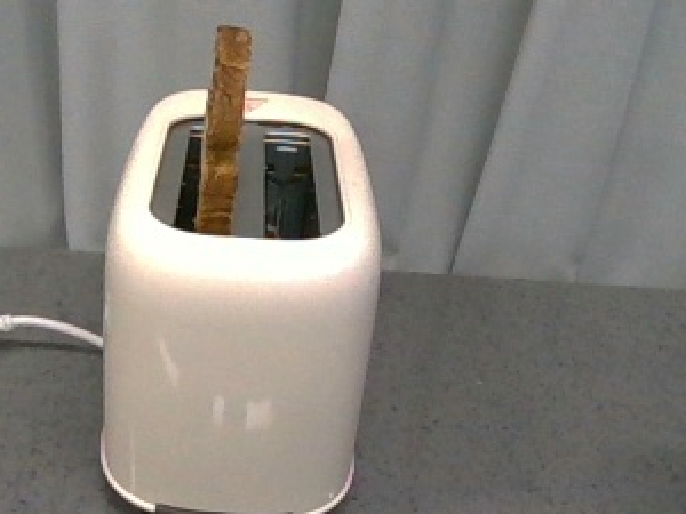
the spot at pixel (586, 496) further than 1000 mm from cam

No.

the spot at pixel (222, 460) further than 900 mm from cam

No.

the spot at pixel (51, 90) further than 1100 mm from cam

No.

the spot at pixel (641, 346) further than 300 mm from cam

Yes.

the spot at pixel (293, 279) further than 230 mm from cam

Yes.

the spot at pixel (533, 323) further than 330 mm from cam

Yes.

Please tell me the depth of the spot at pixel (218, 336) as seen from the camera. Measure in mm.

399 mm.

